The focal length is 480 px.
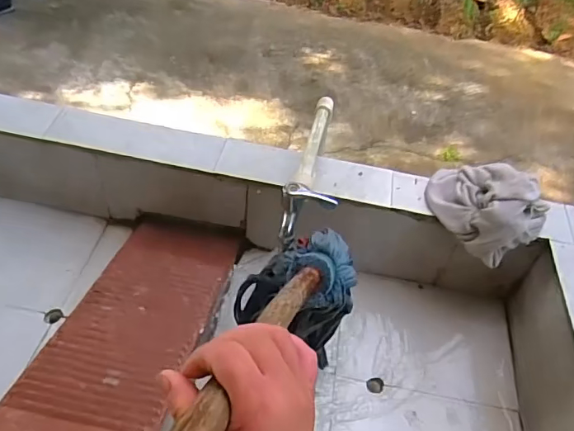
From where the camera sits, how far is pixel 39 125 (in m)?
0.838

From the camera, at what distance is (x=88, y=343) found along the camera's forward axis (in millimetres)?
647

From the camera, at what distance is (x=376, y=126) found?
2429 millimetres

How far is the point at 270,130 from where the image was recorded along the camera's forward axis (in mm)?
2224

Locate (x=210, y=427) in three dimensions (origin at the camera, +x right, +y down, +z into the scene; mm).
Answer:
(-41, 114, 261)

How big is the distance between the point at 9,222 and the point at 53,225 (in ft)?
0.256

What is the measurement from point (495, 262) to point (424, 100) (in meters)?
1.938

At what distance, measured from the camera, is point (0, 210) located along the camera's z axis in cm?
93.0

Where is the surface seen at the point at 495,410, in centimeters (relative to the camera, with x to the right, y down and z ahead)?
(32.5, 30.4, 75.3)

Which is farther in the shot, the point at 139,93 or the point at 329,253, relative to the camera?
the point at 139,93

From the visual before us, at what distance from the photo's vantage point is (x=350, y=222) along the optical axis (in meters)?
0.816

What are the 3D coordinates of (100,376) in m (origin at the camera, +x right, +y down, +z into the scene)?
(-0.235, 0.201, 0.607)

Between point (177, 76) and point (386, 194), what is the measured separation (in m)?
1.934

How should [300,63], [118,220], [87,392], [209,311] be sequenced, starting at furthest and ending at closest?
[300,63] > [118,220] > [209,311] > [87,392]

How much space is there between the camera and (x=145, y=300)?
0.733m

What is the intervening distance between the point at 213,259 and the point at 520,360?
0.547 m

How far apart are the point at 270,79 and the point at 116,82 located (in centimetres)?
76.4

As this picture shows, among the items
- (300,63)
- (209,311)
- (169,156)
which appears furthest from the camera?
(300,63)

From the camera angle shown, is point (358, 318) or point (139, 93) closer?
point (358, 318)

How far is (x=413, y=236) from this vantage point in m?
0.810

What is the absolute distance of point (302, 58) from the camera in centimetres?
265.1

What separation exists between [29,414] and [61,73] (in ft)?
6.919
